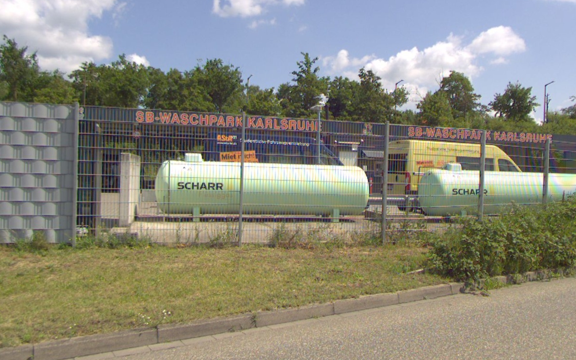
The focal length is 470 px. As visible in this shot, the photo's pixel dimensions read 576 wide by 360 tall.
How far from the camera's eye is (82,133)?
7.32 metres

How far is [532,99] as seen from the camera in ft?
248

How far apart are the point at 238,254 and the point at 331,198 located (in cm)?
525

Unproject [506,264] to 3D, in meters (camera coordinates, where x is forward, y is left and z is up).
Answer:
(7.29, -3.36, -1.25)

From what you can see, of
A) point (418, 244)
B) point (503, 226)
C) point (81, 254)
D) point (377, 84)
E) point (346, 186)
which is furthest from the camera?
point (377, 84)

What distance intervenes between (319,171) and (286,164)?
2.83 feet

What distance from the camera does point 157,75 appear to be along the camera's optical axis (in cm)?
7818

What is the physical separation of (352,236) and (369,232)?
32 centimetres

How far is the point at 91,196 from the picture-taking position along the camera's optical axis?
7.46 metres

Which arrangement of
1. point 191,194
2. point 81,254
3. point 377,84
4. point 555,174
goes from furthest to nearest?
point 377,84 → point 555,174 → point 191,194 → point 81,254

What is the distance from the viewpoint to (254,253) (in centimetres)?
701

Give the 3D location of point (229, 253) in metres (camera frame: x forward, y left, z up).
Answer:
(7.03, 0.87, -1.05)

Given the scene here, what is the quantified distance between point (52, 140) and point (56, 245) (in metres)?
1.50

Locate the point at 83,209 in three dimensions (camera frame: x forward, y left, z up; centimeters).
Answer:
(729, 316, -44)

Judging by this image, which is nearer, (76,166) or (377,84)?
(76,166)

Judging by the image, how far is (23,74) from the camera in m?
60.7

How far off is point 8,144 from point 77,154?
0.94 metres

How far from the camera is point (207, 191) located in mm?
11072

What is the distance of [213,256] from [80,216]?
7.38ft

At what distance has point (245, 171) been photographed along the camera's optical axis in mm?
11386

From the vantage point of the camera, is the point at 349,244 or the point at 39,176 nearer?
the point at 39,176

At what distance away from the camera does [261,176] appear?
11.4 meters

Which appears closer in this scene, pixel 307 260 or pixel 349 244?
pixel 307 260
